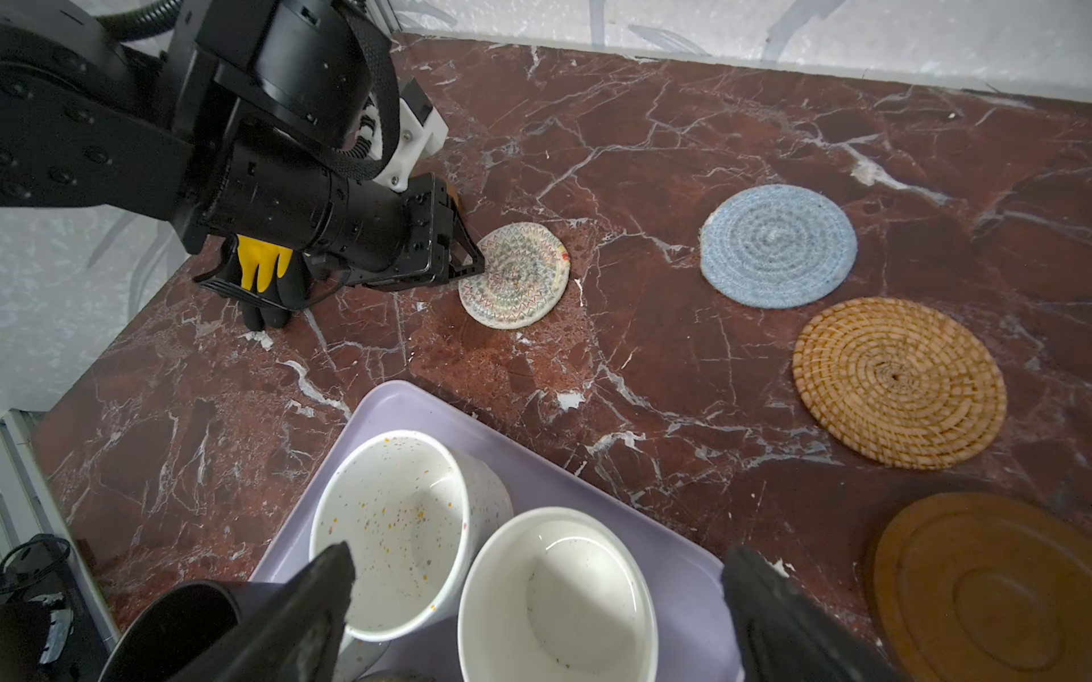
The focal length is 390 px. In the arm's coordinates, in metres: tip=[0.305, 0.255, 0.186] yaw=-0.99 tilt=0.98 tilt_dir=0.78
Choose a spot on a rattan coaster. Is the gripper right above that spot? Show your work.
Rattan coaster: pixel (900, 382)
Where the gripper would land: (603, 560)
Error right in the image ~ 0.193 m
Error up in the image ~ 0.092 m
Image right, in the arm's axes = (cos(yaw), sin(yaw)) = (cos(-0.99), sin(-0.99)) = (0.549, -0.836)
Image up, in the arm's axes = (-sin(yaw), cos(yaw)) = (0.836, 0.549)
Move = error right * image right + error up * image up = 0.193 * (0.549, -0.836) + 0.092 * (0.836, 0.549) = (0.183, -0.111) m
Goal = tip + move = (0.305, 0.255) + (0.183, -0.111) = (0.488, 0.144) m
Length of the move = sqrt(0.183**2 + (-0.111)**2) = 0.214 m
Lined up (within 0.02 m)? 0.214 >= 0.02, so no
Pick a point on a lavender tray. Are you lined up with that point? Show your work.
Lavender tray: pixel (699, 652)
Where the gripper would land: (603, 560)
Error right in the image ~ 0.050 m
Error up in the image ~ -0.042 m
Image right, in the arm's axes = (cos(yaw), sin(yaw)) = (cos(-0.99), sin(-0.99)) = (0.549, -0.836)
Image up, in the arm's axes = (-sin(yaw), cos(yaw)) = (0.836, 0.549)
Move = error right * image right + error up * image up = 0.050 * (0.549, -0.836) + (-0.042) * (0.836, 0.549) = (-0.008, -0.065) m
Goal = tip + move = (0.305, 0.255) + (-0.008, -0.065) = (0.297, 0.190) m
Length of the move = sqrt((-0.008)**2 + (-0.065)**2) = 0.065 m
Lined up (within 0.02 m)? 0.065 >= 0.02, so no
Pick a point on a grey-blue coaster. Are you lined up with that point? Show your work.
Grey-blue coaster: pixel (779, 240)
Where the gripper would land: (603, 560)
Error right in the image ~ 0.154 m
Error up in the image ~ 0.205 m
Image right, in the arm's axes = (cos(yaw), sin(yaw)) = (cos(-0.99), sin(-0.99)) = (0.549, -0.836)
Image up, in the arm's axes = (-sin(yaw), cos(yaw)) = (0.836, 0.549)
Move = error right * image right + error up * image up = 0.154 * (0.549, -0.836) + 0.205 * (0.836, 0.549) = (0.256, -0.016) m
Goal = tip + move = (0.305, 0.255) + (0.256, -0.016) = (0.561, 0.239) m
Length of the move = sqrt(0.256**2 + (-0.016)**2) = 0.256 m
Lined up (within 0.02 m)? 0.256 >= 0.02, so no
